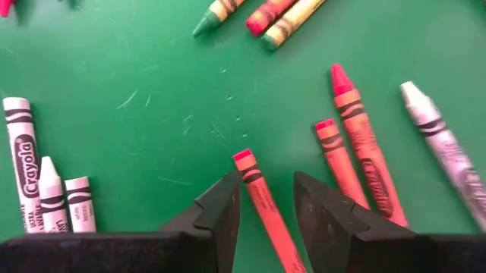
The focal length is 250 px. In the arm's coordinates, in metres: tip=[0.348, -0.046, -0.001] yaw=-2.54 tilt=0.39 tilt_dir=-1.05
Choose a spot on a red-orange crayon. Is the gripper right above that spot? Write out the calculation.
Red-orange crayon: at (265, 208)
Where the gripper would land: (266, 180)
Offset right in the picture ≈ -0.001 m
Offset up in the picture ≈ -0.012 m
Picture right, in the arm's axes = (cos(yaw), sin(yaw)) = (cos(-2.54), sin(-2.54)) = (-0.824, -0.566)
Picture up, in the arm's axes = (-sin(yaw), cos(yaw)) = (0.566, -0.824)
Move = offset right · picture right + offset up · picture up = -0.001 · (-0.824, -0.566) + (-0.012) · (0.566, -0.824) = (-0.006, 0.010) m
Target = tip + move = (0.348, -0.046) + (-0.006, 0.010) = (0.342, -0.036) m
Distance to move = √((-0.006)² + 0.010²) = 0.012 m
Lined up (within 0.02 m)? 0.012 < 0.02, so yes
